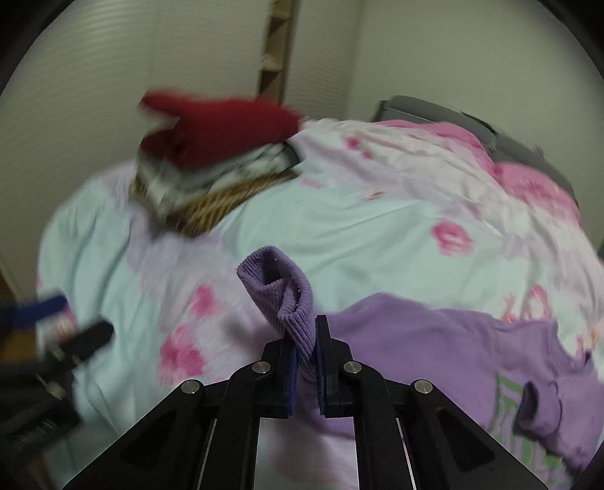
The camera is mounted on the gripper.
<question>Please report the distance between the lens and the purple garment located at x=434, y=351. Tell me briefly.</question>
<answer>Maybe 6.4 in.</answer>
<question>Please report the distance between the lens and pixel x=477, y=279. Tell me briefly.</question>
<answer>Maybe 8.8 in.</answer>
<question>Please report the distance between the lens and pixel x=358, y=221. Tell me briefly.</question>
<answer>Maybe 11.5 in.</answer>
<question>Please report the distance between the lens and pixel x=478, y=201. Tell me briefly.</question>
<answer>Maybe 14.6 in.</answer>
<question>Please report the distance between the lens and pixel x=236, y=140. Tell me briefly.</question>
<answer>Maybe 10.1 in.</answer>
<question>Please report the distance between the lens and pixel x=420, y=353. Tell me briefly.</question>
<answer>Maybe 6.3 in.</answer>
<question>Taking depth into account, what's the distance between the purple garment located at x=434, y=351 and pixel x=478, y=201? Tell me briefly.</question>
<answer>The distance is about 14.9 in.</answer>
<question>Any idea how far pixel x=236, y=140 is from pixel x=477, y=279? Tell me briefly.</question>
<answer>That's roughly 13.5 in.</answer>
